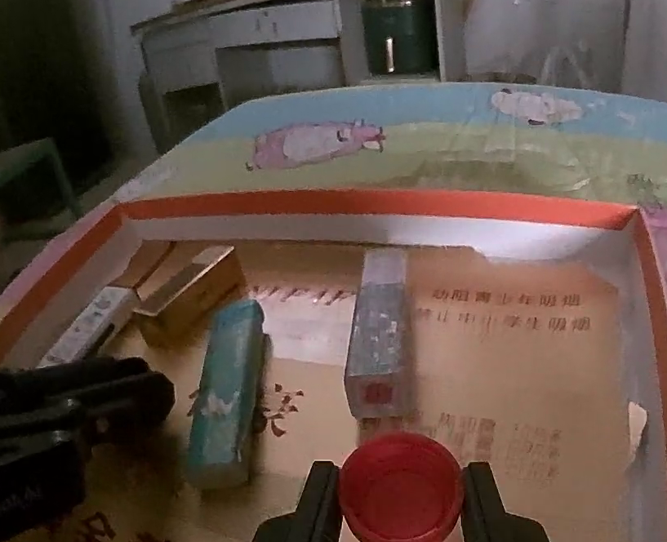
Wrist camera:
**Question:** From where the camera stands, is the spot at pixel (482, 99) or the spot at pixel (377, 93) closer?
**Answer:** the spot at pixel (482, 99)

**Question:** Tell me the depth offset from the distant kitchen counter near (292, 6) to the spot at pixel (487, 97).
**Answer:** about -41.5 in

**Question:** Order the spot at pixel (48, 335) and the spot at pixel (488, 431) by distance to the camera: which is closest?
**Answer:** the spot at pixel (488, 431)

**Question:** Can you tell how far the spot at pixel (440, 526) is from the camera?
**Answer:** about 4.0 in

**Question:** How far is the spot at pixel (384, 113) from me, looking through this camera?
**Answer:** about 17.7 in

